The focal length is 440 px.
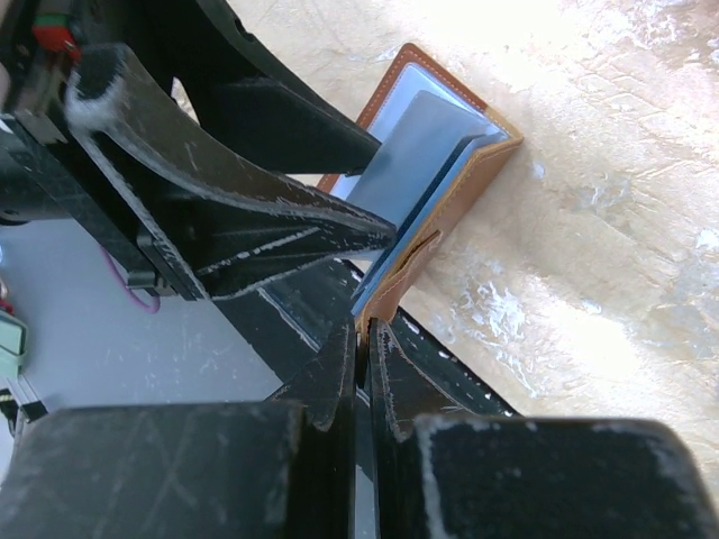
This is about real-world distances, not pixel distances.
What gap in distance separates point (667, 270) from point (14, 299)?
743 mm

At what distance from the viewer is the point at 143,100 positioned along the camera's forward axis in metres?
0.10

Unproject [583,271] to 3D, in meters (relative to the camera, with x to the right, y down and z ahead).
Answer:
(0.102, -0.002, 0.209)

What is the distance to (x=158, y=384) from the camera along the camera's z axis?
428 millimetres

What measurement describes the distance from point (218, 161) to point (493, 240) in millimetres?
153

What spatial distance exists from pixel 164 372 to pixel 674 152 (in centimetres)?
42.5

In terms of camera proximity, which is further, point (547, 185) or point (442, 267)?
point (442, 267)

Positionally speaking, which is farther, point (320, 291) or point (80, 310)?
point (80, 310)

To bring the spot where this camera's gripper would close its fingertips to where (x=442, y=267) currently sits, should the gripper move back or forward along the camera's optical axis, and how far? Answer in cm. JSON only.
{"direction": "forward", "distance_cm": 10.0}

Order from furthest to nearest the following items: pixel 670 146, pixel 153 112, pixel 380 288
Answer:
pixel 670 146 > pixel 380 288 > pixel 153 112

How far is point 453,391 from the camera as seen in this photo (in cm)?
25.6

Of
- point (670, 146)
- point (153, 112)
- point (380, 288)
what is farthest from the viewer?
point (670, 146)

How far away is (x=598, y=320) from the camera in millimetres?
209

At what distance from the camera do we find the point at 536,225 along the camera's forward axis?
217 millimetres

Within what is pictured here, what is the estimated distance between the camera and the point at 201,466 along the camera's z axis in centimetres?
3.1

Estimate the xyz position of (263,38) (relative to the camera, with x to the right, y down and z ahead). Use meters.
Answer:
(-0.069, -0.157, 0.290)

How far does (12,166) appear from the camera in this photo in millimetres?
120

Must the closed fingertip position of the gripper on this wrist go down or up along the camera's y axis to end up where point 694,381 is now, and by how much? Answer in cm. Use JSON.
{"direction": "down", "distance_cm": 2.8}

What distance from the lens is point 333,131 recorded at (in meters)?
0.18

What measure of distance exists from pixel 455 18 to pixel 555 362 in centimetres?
18.1

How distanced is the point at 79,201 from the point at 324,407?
0.303 ft

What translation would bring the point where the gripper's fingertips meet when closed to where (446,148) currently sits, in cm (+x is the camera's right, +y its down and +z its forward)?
(3.1, -6.6, 1.8)

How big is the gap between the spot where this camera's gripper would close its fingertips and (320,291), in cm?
15.2

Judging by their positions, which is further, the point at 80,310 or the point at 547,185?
the point at 80,310

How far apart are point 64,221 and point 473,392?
0.47 m

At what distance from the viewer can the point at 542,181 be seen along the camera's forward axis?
0.21 metres

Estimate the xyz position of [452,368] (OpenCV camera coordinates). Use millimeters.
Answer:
(48, 53, 255)
